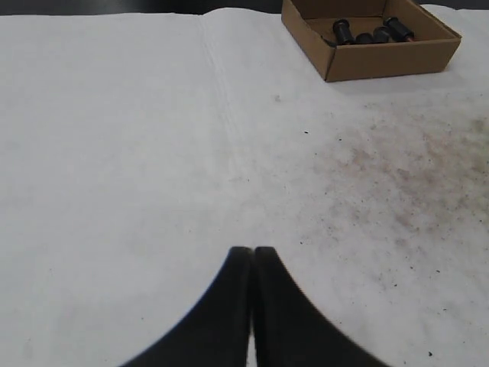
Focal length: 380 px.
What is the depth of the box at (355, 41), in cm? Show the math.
True size ~ 17.6 cm
Edge pixels: (296, 41), (460, 41)
Size in the image = 460 - 296 = 164 px
Distance = focal length * true size / size in the image = 380 * 17.6 / 164 = 40.8 cm
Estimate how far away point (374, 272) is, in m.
0.24
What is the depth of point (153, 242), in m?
0.24
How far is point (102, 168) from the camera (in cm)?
28.7
